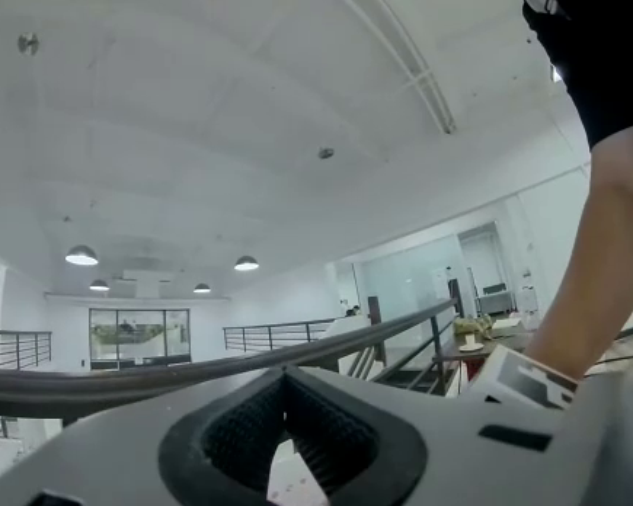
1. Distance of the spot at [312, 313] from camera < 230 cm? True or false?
False
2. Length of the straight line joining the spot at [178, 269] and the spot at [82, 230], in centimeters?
Around 296.2 cm
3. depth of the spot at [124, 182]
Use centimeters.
Around 281.6 cm
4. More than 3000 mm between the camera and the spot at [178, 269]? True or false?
True
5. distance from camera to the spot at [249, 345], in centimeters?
Around 593.6 cm
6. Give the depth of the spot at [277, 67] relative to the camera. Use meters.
Around 1.970 m
